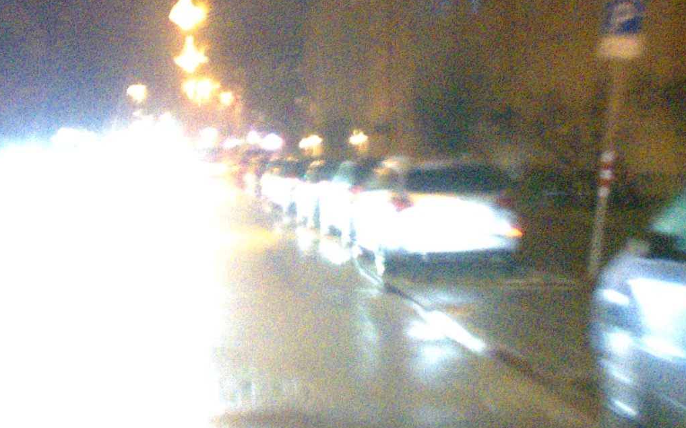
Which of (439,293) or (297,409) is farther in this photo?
(439,293)

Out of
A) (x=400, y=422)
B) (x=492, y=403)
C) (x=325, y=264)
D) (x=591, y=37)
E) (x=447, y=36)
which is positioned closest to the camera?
(x=400, y=422)

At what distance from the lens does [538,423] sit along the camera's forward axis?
6.73 metres

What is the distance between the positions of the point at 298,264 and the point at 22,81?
38017 mm

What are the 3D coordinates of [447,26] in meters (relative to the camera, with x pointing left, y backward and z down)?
(-5.10, -53.59, -8.78)

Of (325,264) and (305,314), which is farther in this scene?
(325,264)

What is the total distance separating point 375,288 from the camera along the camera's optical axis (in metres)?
13.6

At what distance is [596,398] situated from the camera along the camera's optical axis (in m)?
7.17

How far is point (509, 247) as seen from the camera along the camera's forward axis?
1387 cm

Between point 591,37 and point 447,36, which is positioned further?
point 447,36

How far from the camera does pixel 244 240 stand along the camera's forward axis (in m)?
19.9

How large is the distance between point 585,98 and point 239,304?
489 centimetres

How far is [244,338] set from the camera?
30.4ft

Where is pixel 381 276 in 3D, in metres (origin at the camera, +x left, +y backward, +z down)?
(-0.47, -13.80, 0.74)

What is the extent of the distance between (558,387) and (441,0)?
47462 mm

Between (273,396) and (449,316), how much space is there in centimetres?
691

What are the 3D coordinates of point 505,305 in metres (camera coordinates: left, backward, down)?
(-1.62, -11.19, 0.87)

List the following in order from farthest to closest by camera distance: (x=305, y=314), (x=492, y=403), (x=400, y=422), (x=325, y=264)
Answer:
(x=325, y=264) → (x=305, y=314) → (x=492, y=403) → (x=400, y=422)

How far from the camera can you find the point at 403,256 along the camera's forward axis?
1383cm

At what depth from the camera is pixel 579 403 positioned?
7.13 meters

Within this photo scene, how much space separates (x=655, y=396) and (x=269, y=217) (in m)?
23.9

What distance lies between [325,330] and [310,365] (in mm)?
1608

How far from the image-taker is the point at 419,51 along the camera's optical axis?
5359 centimetres
